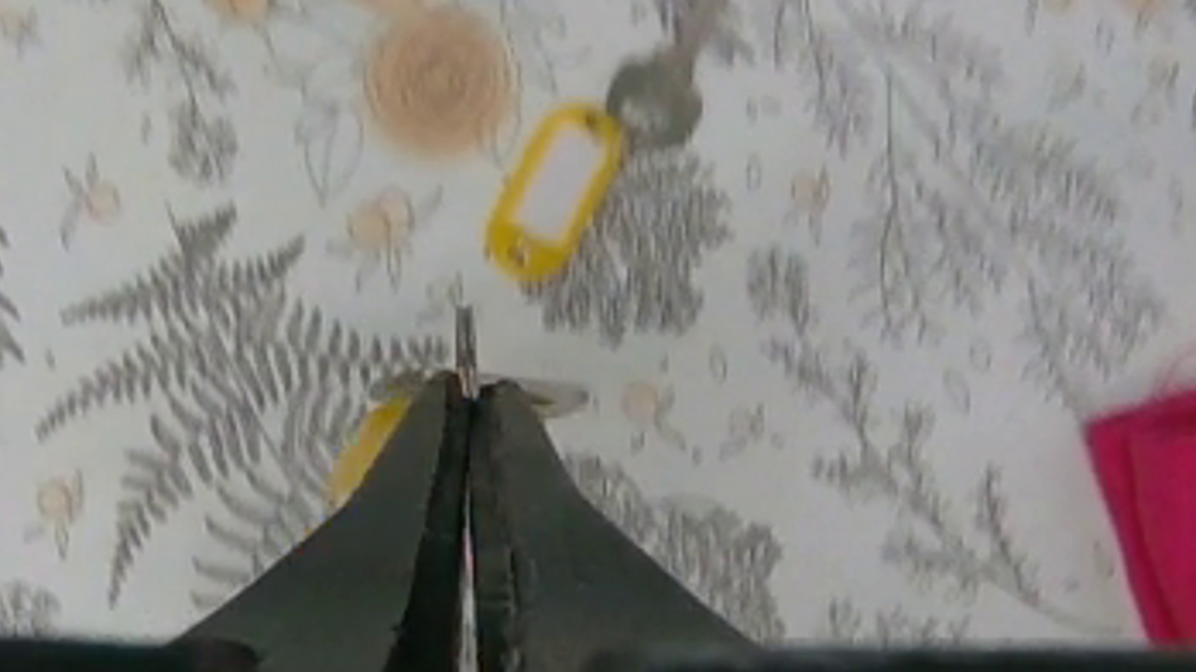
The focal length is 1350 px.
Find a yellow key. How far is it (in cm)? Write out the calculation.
Position in the image: (574, 159)
Edge pixels: (510, 272), (599, 110)
Size in pixels = √((599 − 510)² + (272 − 110)²) = 185 px
Physical size ≈ 4.8 cm
Distance from the camera = focal length × physical size ÷ size in pixels = 1350 × 4.8 ÷ 185 = 35.0 cm
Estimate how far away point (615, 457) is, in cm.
33.1
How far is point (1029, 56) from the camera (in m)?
0.367
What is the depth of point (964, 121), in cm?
36.1
